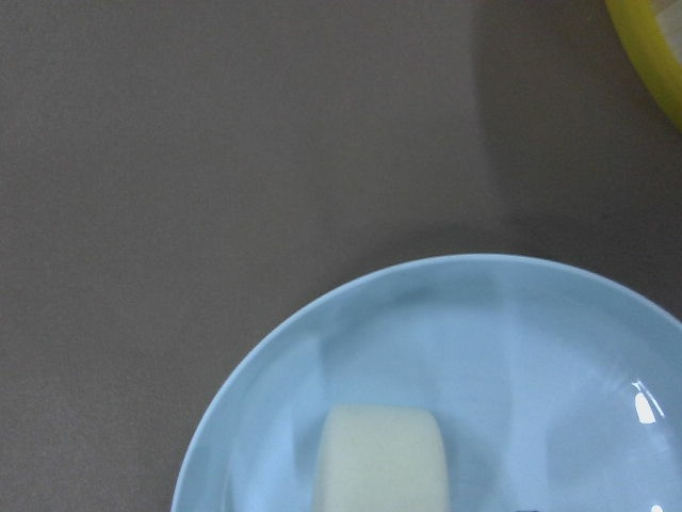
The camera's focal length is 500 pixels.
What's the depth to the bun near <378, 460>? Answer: Approx. 13 centimetres.
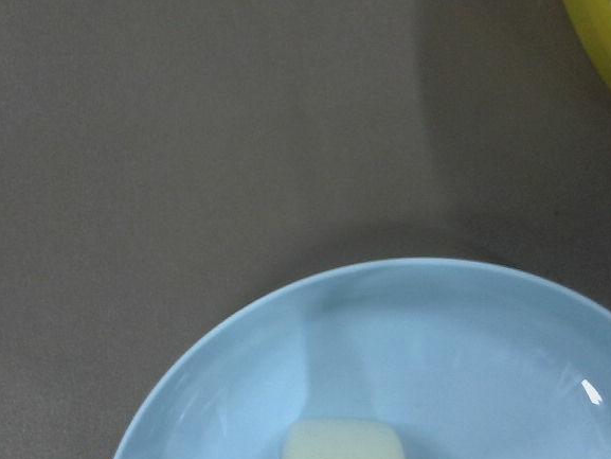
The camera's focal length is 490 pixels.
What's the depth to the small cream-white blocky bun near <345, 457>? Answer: Approx. 13 centimetres.
